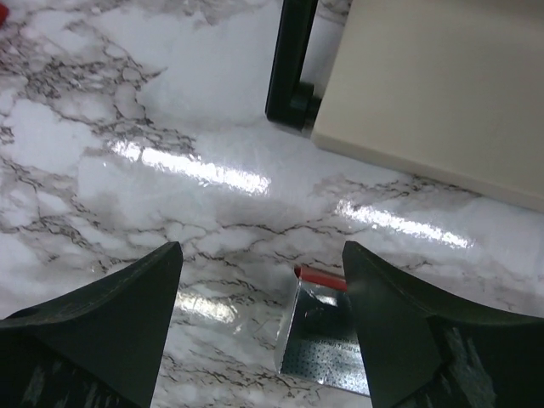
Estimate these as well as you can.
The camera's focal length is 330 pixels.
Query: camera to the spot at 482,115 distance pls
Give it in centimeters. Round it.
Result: Around 17 cm
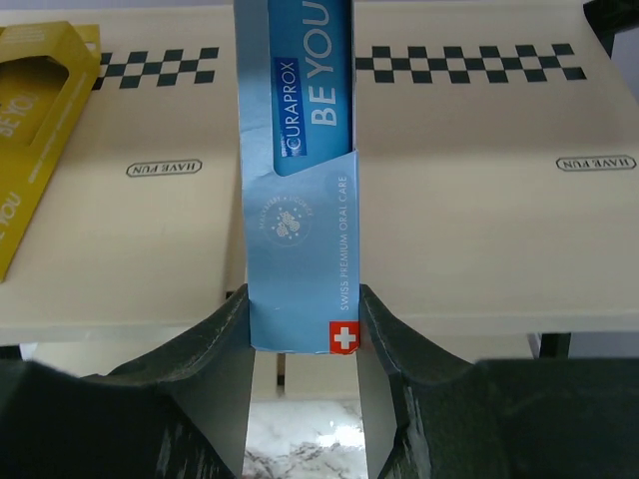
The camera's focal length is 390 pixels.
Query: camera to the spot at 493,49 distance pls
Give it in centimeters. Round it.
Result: Around 26 cm
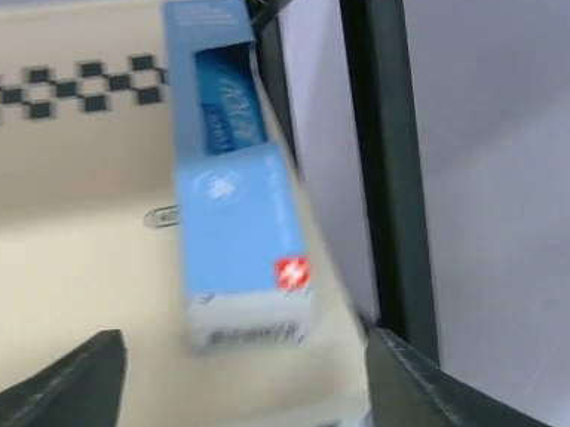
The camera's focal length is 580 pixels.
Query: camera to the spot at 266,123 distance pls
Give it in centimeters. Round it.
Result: Around 23 cm
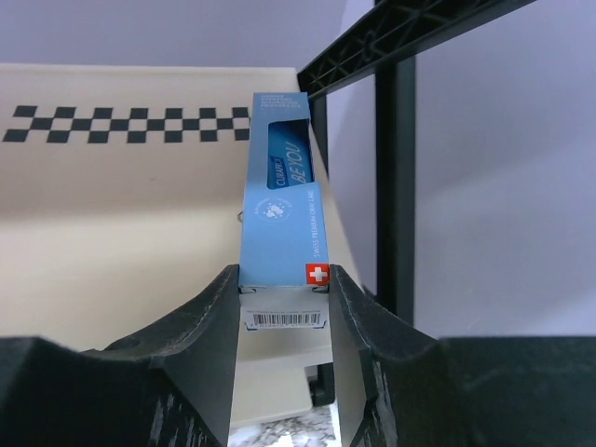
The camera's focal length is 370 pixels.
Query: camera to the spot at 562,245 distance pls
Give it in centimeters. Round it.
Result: Around 19 cm
